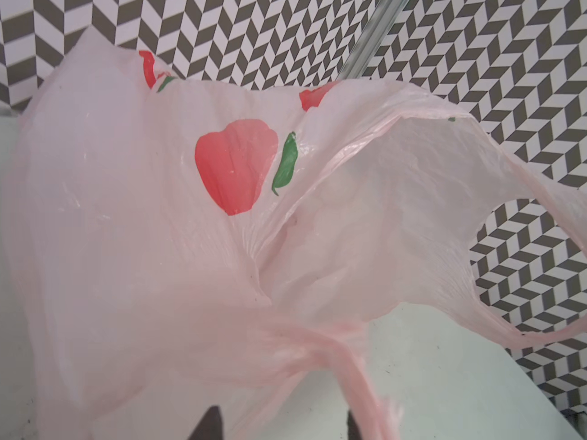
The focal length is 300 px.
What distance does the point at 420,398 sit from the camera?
35.3 cm

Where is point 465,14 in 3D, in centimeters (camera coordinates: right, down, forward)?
(28.3, -32.0, 55.2)

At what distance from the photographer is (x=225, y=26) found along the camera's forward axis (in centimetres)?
41.5

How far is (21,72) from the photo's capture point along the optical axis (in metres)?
0.30

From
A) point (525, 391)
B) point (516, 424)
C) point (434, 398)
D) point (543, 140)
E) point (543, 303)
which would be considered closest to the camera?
point (434, 398)

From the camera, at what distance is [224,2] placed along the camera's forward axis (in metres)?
0.39

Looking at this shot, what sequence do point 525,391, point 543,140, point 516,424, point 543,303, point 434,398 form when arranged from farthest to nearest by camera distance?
point 543,303 → point 543,140 → point 525,391 → point 516,424 → point 434,398

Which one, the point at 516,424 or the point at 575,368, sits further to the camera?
the point at 575,368

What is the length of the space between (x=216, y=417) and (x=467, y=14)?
0.68 meters

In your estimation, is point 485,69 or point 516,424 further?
point 485,69

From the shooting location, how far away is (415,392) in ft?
1.17

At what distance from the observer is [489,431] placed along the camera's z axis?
1.245 ft

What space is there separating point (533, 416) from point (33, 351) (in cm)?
62.0

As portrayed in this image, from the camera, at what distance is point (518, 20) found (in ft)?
1.69

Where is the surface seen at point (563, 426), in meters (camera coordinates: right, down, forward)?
(0.423, 0.304, 0.484)

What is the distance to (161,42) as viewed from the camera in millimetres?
371

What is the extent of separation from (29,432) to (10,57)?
318 millimetres

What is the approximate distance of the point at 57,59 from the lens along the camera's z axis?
0.31 metres

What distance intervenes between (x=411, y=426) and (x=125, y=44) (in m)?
0.51

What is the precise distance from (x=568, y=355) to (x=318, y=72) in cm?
66.0

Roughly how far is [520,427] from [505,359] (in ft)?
0.39

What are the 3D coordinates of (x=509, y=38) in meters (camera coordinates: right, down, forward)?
(0.338, -0.267, 0.526)

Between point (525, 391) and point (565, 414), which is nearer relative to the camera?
point (525, 391)
